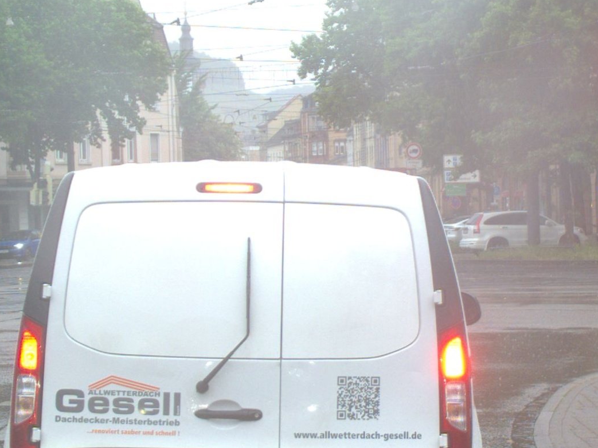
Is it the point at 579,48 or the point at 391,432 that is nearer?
the point at 391,432

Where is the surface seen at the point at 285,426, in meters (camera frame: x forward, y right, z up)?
(6.83, -0.05, -0.70)

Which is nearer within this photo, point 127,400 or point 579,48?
point 127,400

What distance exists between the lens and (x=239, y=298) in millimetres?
6838

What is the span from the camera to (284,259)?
688cm

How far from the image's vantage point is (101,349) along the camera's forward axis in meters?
6.91

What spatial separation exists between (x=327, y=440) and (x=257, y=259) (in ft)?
2.20

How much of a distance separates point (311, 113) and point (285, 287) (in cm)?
61

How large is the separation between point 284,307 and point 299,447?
0.49m

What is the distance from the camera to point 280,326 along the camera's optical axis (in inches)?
269

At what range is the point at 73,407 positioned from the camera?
6876 mm

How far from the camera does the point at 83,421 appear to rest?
6855 millimetres

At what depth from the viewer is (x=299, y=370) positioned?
684cm

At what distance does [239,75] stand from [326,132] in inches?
14.9

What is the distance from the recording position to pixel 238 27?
6851 mm

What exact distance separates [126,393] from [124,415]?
7cm

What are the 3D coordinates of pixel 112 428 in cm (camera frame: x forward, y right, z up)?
(685, -65, -71)

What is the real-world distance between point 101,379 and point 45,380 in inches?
7.9

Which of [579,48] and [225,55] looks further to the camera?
[579,48]

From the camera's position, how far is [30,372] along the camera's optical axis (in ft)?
22.7

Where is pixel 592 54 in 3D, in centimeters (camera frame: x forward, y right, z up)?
(6135, 916, 527)
